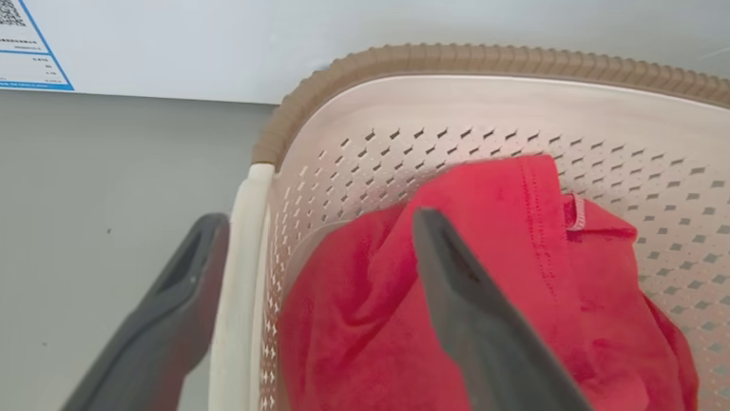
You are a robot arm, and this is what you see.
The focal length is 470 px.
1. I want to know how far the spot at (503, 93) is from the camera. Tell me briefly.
I'd say 19.6 centimetres.
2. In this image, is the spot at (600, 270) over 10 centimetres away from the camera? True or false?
true
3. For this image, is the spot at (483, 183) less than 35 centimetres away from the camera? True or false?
true
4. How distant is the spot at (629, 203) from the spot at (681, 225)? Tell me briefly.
Somewhere around 2.7 centimetres.
